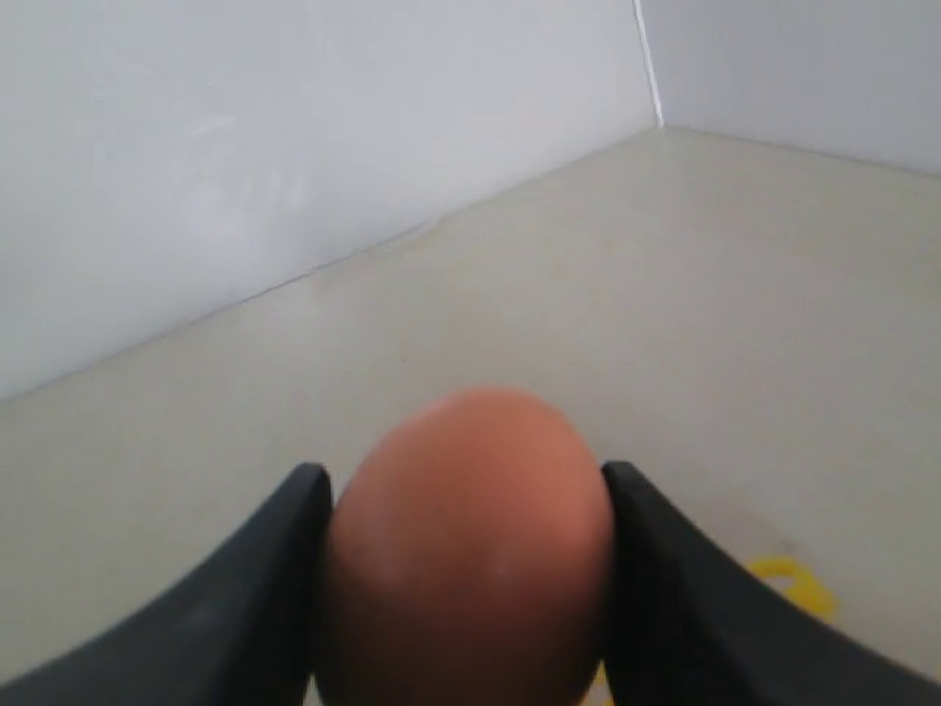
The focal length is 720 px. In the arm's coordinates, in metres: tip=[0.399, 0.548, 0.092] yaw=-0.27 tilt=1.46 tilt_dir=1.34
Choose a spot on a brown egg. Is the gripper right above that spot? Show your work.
Brown egg: at (468, 555)
Spot straight below the gripper: (464, 513)
Error right in the image ≈ 0.005 m
Error up in the image ≈ -0.027 m
Image right, in the arm's axes = (cos(yaw), sin(yaw)) = (cos(-0.27), sin(-0.27)) = (0.964, -0.267)
Image up, in the arm's axes = (-sin(yaw), cos(yaw)) = (0.267, 0.964)
Move = error right × image right + error up × image up = 0.005 × (0.964, -0.267) + (-0.027) × (0.267, 0.964) = (-0.002, -0.027) m
Target = tip + move = (0.399, 0.548) + (-0.002, -0.027) = (0.397, 0.521) m
Distance to move = √((-0.002)² + (-0.027)²) = 0.027 m
Lined up (within 0.02 m)? 0.027 ≥ 0.02, so no
